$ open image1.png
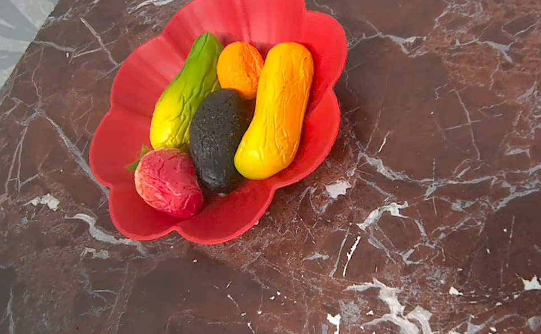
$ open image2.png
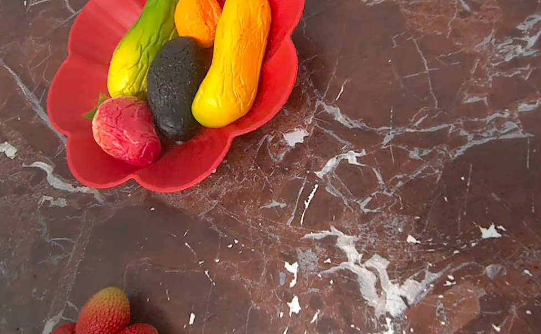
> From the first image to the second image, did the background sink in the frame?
No.
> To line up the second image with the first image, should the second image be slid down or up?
Down.
